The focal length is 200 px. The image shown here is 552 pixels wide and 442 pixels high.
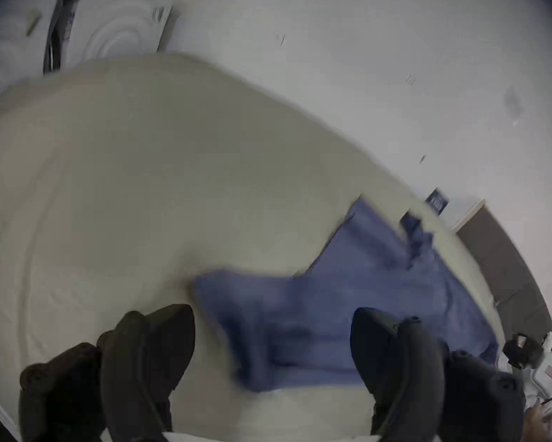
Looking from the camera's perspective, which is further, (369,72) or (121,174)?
(369,72)

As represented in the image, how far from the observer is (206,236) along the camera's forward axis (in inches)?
6.72

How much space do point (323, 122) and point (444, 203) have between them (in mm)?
968

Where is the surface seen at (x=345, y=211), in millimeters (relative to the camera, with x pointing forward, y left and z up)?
(325, -118, 16)

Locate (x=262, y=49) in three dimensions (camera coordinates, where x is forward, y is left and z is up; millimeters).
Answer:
(744, 65, 836)

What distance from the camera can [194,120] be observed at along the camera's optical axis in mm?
287

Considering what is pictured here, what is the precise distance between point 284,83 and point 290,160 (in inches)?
29.67

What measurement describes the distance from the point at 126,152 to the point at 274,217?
192mm

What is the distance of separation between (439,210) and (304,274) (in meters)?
1.376

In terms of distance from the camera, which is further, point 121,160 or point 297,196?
point 297,196

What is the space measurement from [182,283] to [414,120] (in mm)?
1180

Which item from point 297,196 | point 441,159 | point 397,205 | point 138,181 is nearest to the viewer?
point 138,181

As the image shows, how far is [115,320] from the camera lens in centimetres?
9.4

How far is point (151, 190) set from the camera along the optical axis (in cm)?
17.0

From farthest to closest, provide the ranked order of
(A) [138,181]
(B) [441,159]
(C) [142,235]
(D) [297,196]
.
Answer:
1. (B) [441,159]
2. (D) [297,196]
3. (A) [138,181]
4. (C) [142,235]

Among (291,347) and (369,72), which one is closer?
(291,347)

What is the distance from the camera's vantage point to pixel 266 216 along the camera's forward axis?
22.4 centimetres

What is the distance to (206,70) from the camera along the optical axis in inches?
24.30

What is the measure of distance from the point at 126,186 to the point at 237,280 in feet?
0.457

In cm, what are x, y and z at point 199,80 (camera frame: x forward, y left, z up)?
(46.6, 22.3, 41.0)

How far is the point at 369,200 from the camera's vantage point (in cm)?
42.1

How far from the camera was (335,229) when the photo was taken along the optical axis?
0.907 ft

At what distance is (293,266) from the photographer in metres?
0.197
